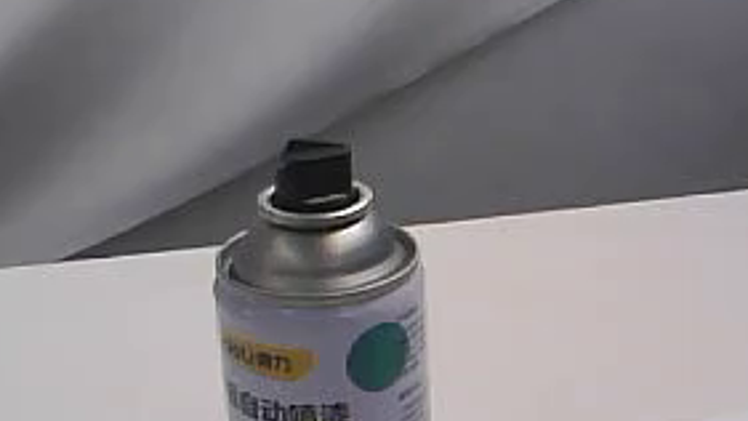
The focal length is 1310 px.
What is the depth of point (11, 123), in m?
0.881
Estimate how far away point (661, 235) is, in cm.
70.1
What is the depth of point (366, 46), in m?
0.924
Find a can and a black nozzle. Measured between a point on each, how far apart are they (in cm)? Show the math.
Can: at (320, 286), depth ≈ 34.7 cm
Black nozzle: at (315, 174), depth ≈ 35.2 cm
Gap across the image ≈ 3.0 cm
Depth gap = 35.2 − 34.7 = 0.5 cm
Straight-line distance = √(gap across the image² + depth gap²) = √(3.0² + 0.5²) = 3.0 cm
